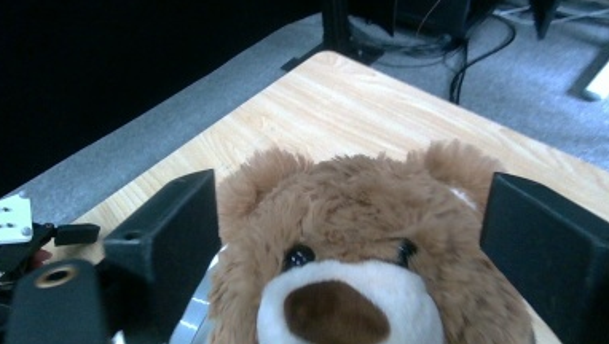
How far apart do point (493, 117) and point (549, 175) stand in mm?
992

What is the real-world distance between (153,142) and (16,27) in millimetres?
574

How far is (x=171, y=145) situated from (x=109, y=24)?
48.5 cm

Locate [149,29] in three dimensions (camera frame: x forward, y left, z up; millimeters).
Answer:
(1089, 482, 444)

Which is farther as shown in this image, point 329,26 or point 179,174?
point 329,26

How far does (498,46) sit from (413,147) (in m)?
1.411

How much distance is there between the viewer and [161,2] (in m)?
1.071

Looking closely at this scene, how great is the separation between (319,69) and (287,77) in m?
0.054

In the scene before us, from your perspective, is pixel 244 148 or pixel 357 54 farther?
pixel 357 54

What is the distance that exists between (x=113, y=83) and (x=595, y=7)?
6.821 feet

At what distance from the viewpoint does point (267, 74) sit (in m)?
1.593

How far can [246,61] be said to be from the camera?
1.673m

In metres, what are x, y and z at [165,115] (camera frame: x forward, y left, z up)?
(1.491, 0.592, 0.241)

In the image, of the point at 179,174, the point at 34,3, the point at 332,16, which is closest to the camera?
the point at 179,174

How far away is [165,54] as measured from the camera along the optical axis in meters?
1.163

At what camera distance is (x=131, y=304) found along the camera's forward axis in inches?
2.72

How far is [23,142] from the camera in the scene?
1040 mm

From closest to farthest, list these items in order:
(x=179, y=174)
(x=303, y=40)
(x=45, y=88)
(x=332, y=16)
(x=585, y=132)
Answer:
1. (x=179, y=174)
2. (x=45, y=88)
3. (x=585, y=132)
4. (x=332, y=16)
5. (x=303, y=40)

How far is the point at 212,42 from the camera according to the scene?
1254mm

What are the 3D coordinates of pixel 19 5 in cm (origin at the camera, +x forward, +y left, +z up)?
(86.7, 69.4, 40.7)

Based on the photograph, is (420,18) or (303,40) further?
(303,40)

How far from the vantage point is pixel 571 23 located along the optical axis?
155.6 centimetres

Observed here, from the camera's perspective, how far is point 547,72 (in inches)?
53.86
